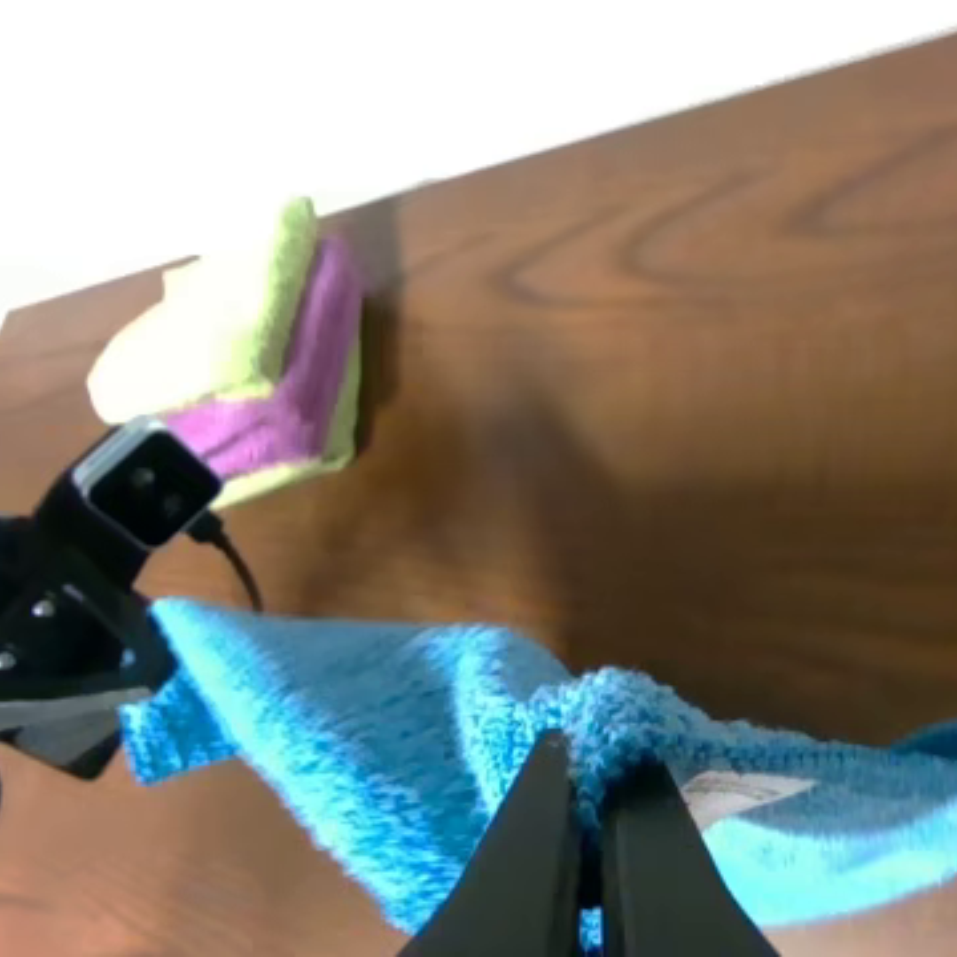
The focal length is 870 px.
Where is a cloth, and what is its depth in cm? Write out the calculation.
Location: (195, 354)
Endpoints: (95, 405), (303, 282)
Size in pixels = √((303 - 95)² + (405 - 282)²) = 242 px
Actual size ≈ 16.3 cm
Depth = focal length × actual size / size in pixels = 870 × 16.3 / 242 = 58.6 cm
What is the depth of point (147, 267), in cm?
85.8
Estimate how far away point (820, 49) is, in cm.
49.2
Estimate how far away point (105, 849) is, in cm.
55.6
